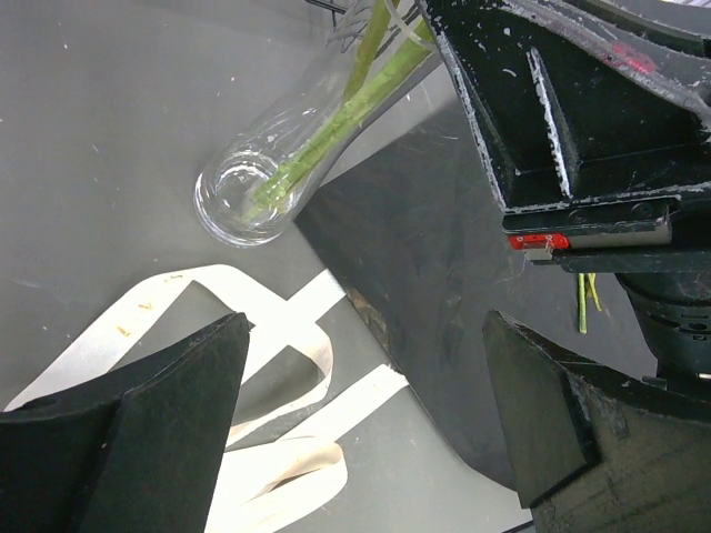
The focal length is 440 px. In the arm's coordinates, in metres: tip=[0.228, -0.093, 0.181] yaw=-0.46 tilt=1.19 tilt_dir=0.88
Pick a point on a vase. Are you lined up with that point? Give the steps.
Vase: at (256, 185)
Going straight down, the gripper lands at: (238, 350)
Error right in the picture ≈ 0.002 m
Error up in the picture ≈ 0.118 m
Picture right, in the arm's axes = (cos(yaw), sin(yaw)) = (cos(-0.46), sin(-0.46)) = (0.896, -0.444)
Picture up, in the arm's axes = (-sin(yaw), cos(yaw)) = (0.444, 0.896)
Move = error right × picture right + error up × picture up = 0.002 × (0.896, -0.444) + 0.118 × (0.444, 0.896) = (0.054, 0.105) m
Target = tip + move = (0.228, -0.093) + (0.054, 0.105) = (0.282, 0.012) m
Length of the move = √(0.054² + 0.105²) = 0.118 m
Lined up (within 0.02 m)? 0.118 ≥ 0.02, so no
